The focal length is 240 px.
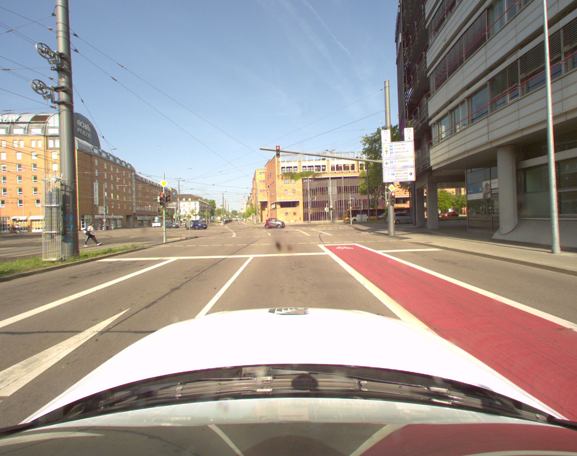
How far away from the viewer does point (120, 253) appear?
10409 mm

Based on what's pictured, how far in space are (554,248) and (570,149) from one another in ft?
12.4

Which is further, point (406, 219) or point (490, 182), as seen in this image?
point (406, 219)

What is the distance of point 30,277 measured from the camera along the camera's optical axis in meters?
6.37

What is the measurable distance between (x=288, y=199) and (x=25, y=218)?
63.6 m

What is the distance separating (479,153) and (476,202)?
456 cm

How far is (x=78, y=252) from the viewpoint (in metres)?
9.14

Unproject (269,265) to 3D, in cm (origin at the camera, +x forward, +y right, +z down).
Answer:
(774, -62, 115)

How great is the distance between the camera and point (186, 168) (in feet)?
68.9

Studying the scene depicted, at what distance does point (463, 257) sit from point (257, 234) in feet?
54.1

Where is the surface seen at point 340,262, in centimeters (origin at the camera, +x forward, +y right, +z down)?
(813, 171, 110)

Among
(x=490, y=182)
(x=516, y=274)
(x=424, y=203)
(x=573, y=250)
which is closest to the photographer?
(x=516, y=274)

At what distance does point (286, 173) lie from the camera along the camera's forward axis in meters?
71.8

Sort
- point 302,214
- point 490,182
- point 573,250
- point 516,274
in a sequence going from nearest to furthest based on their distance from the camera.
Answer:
1. point 516,274
2. point 573,250
3. point 490,182
4. point 302,214

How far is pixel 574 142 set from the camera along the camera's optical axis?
29.0ft

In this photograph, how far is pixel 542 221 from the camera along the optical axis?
995 cm

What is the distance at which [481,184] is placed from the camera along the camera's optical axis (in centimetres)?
1487

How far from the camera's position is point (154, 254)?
10.5 metres

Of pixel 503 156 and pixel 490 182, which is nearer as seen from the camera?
pixel 503 156

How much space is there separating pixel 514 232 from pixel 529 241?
985 mm

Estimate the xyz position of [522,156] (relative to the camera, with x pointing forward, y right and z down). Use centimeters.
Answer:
(1082, 1040, -316)

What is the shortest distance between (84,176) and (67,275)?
232ft

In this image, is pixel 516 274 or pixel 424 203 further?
pixel 424 203
